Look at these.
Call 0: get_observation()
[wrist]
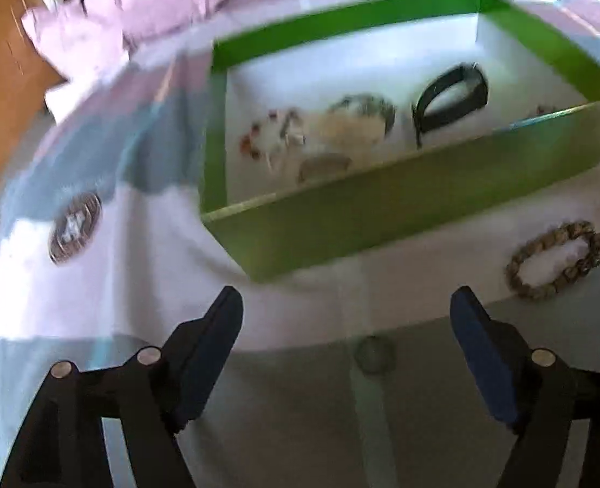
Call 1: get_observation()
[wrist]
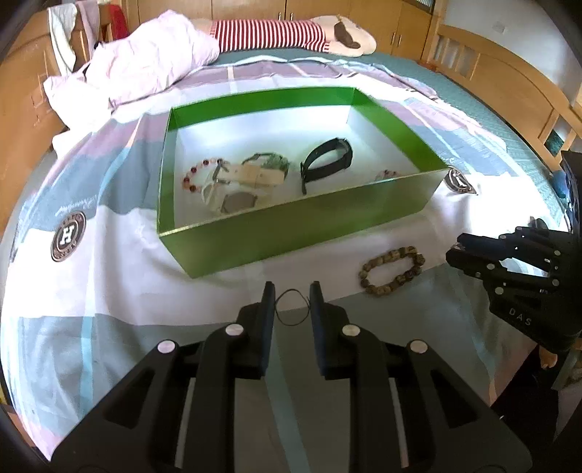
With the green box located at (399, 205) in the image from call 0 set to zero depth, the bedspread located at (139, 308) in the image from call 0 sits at 4 centimetres.
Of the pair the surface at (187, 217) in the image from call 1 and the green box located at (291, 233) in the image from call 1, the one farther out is the surface at (187, 217) in the image from call 1.
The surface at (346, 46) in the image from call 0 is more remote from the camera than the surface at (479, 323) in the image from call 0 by 18 centimetres.
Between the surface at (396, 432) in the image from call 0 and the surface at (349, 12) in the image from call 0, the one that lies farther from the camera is the surface at (349, 12) in the image from call 0.
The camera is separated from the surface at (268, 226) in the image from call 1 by 16 centimetres.
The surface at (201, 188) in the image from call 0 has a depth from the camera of 15 centimetres.
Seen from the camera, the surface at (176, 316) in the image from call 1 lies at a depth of 16 centimetres.
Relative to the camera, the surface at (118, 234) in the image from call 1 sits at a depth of 19 centimetres.
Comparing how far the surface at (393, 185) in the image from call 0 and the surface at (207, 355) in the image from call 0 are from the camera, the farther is the surface at (393, 185) in the image from call 0.
